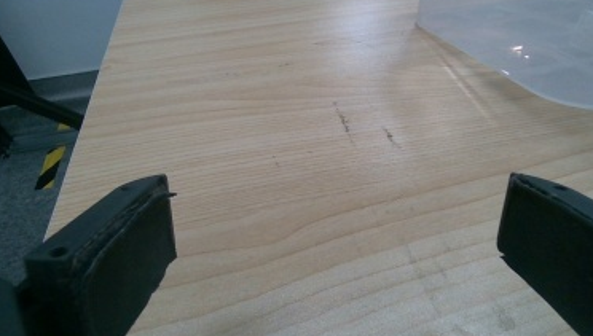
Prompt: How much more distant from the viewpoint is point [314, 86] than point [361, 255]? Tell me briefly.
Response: 11 centimeters.

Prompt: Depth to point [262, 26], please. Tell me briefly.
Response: 39 centimeters or so.

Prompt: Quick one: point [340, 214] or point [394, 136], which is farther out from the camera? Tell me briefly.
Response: Probably point [394, 136].

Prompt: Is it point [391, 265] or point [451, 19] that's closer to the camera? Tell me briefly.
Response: The nearer one is point [391, 265].

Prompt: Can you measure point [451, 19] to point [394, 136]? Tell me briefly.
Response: roughly 16 centimeters

